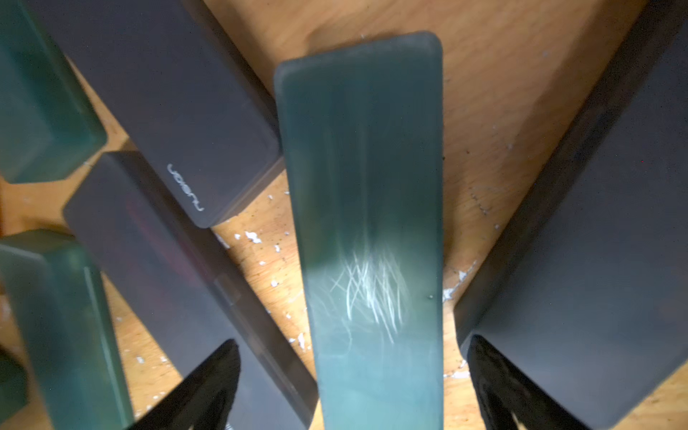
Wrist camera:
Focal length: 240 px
- the scratched green case depth value: 10.2 centimetres
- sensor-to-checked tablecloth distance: no checked tablecloth visible
